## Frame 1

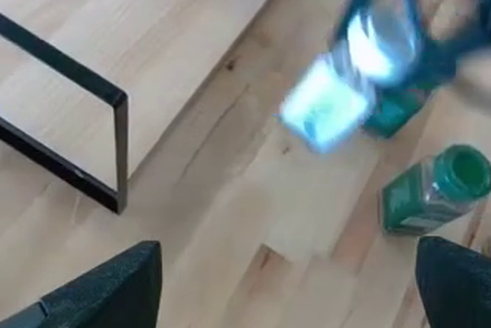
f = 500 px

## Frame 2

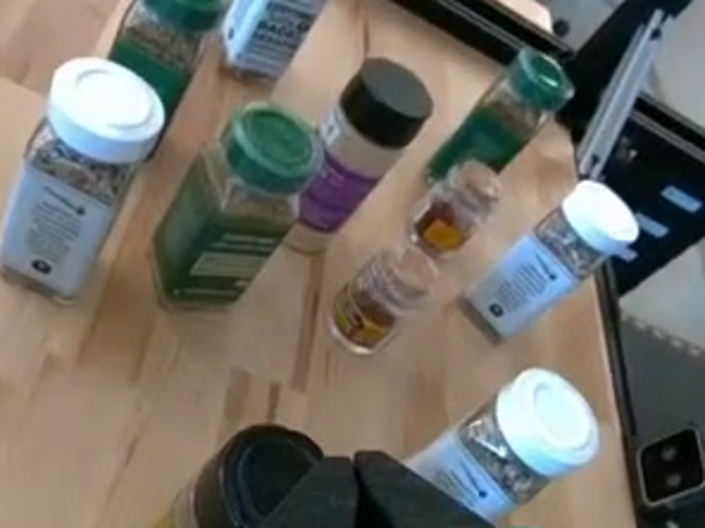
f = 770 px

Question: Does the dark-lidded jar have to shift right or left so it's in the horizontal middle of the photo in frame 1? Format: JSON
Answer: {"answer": "left"}

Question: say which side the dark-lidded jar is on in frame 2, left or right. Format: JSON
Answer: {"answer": "left"}

